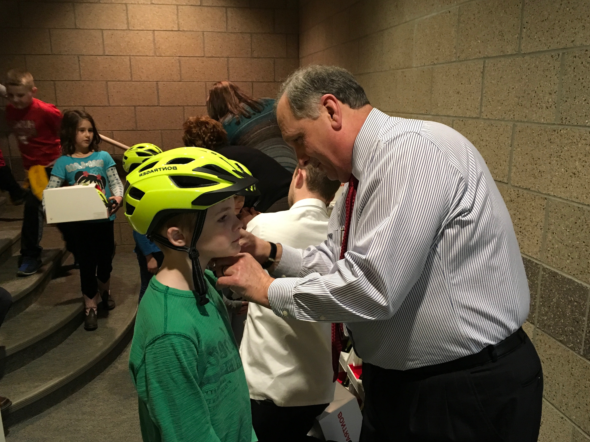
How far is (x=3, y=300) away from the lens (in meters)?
2.66

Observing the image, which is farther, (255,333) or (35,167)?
(35,167)

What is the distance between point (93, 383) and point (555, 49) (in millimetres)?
3343

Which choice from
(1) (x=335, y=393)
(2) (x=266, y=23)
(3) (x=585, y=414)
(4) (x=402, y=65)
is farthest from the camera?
(2) (x=266, y=23)

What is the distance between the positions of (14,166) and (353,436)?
5.00m

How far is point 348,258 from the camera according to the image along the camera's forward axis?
46.0 inches

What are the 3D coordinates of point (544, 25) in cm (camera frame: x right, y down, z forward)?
(94, -74, 173)

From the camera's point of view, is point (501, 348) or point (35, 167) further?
point (35, 167)

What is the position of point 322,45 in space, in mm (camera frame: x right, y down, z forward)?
(284, -1832, 4794)

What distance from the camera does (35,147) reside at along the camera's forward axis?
4.08 metres

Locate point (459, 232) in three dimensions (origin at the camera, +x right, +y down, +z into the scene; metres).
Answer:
(0.42, 0.03, 1.17)

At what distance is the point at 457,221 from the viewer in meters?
1.17

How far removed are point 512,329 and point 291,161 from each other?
2530 millimetres

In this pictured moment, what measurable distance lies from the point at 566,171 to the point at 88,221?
10.2 ft

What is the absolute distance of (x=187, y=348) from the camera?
1.09 m

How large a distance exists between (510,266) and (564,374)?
0.82m

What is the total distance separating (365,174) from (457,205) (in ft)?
0.81

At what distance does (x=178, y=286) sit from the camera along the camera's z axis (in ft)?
3.99

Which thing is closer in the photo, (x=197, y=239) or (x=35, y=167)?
(x=197, y=239)

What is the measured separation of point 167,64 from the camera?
5520mm

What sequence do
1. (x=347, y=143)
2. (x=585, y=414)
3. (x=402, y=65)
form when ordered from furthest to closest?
(x=402, y=65)
(x=585, y=414)
(x=347, y=143)

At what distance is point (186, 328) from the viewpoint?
1103 mm

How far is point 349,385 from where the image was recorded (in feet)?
8.49
